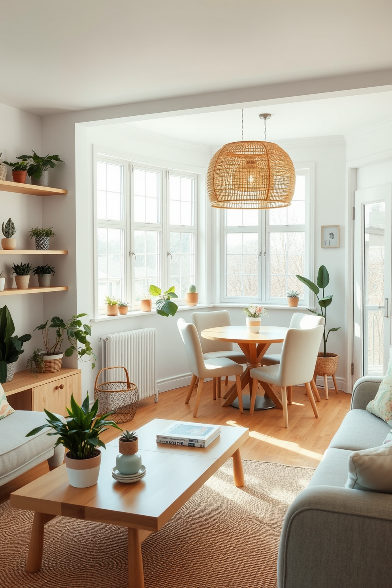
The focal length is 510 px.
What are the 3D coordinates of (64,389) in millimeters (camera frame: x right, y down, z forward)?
(-1034, 749, 3992)

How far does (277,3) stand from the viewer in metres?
2.40

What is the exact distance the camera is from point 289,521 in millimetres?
1676

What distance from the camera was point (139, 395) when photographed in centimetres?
502

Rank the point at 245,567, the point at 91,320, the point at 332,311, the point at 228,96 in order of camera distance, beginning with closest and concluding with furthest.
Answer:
the point at 245,567 < the point at 228,96 < the point at 91,320 < the point at 332,311

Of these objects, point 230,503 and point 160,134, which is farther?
point 160,134

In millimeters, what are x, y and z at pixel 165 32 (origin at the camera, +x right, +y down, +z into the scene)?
(-161, -1393, 2715)

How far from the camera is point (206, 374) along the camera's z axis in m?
4.55

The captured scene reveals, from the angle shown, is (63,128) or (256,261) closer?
(63,128)

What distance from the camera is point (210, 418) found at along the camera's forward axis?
15.0ft

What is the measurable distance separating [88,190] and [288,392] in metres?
2.72

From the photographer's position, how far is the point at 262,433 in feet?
13.6

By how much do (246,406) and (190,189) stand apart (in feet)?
8.59

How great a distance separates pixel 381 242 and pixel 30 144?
3.35 m

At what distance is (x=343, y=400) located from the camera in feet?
17.1

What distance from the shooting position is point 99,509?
2.02m

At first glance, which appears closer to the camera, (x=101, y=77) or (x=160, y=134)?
(x=101, y=77)

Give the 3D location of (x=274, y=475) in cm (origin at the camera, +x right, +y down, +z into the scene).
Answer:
(50, 116, 326)

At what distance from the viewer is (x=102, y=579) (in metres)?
2.21

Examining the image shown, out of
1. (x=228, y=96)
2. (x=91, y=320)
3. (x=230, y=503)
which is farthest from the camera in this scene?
(x=91, y=320)

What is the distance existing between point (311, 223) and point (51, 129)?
2.96 metres

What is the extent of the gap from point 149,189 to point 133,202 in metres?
0.33

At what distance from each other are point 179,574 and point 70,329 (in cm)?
234
